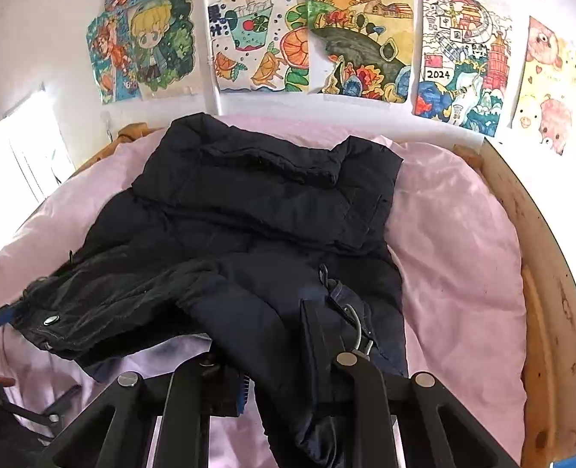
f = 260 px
Say which is more distant from the camera: pixel 189,183 or pixel 255,42.
pixel 255,42

From the camera's point of view, how much farther is pixel 337,263 than pixel 83,403? Answer in cm. Roughly is fine. Just the number.
21

Distance of pixel 382,249 from camera < 60 cm?
Yes

